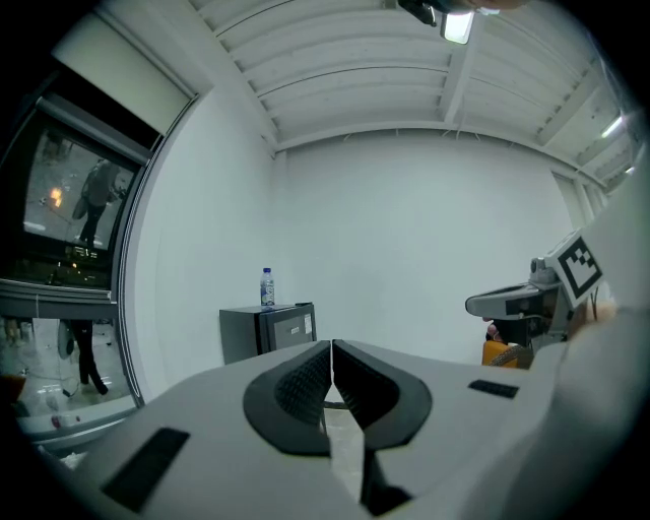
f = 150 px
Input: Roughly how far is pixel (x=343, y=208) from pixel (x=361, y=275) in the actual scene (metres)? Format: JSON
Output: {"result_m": 0.610}
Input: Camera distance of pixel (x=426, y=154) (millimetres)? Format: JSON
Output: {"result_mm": 1214}
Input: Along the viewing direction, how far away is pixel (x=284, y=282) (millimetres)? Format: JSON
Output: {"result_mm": 1286}
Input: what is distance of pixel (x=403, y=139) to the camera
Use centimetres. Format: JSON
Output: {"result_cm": 129.5}
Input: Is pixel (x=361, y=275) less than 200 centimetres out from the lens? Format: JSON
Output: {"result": true}
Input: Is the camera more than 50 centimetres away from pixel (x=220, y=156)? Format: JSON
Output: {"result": true}
